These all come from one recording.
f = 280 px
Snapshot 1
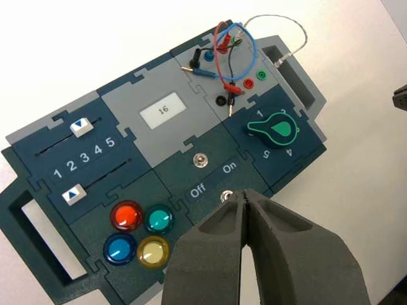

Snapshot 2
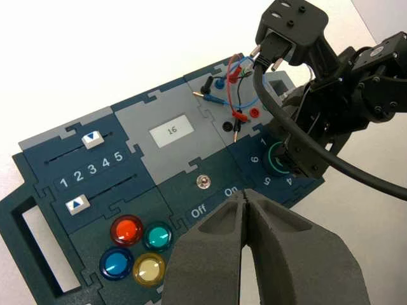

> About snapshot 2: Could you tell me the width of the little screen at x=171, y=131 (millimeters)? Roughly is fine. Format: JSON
{"answer_mm": 26}
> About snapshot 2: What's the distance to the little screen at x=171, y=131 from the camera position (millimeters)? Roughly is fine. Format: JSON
{"answer_mm": 338}
